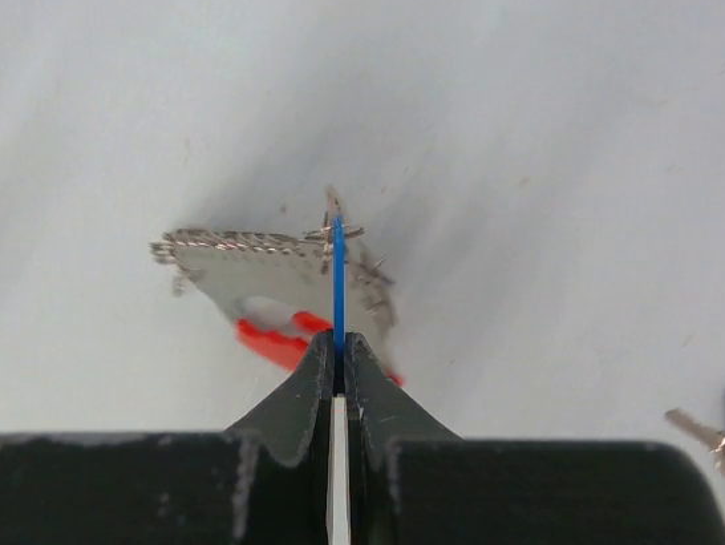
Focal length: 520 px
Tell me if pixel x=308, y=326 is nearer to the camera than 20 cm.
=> nope
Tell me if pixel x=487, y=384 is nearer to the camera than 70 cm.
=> yep
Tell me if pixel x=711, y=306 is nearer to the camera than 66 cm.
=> yep
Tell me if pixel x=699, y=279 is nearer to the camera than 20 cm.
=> nope
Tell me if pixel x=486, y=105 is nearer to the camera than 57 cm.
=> yep
